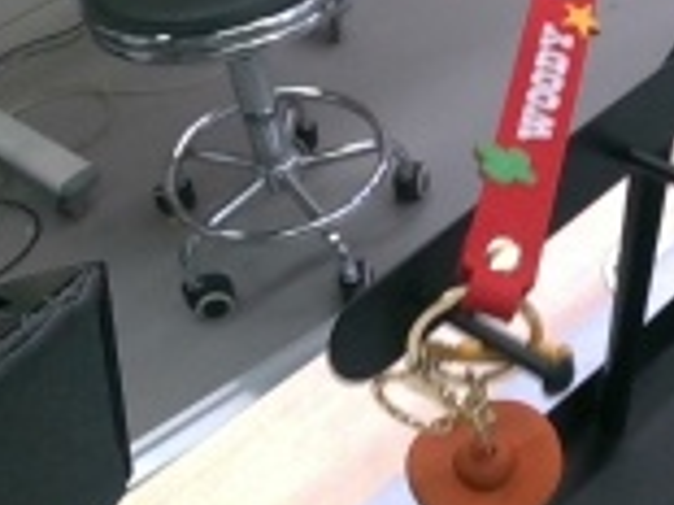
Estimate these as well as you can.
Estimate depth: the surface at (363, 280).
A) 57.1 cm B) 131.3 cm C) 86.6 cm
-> B)
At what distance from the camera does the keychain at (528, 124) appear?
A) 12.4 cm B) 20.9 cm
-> B)
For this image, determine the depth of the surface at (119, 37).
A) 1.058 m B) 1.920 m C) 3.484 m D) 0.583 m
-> A)
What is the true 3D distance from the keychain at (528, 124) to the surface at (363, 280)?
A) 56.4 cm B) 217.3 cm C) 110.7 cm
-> C)
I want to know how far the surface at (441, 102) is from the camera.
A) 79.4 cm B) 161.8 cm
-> B)
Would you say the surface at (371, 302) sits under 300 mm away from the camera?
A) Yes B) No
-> A)
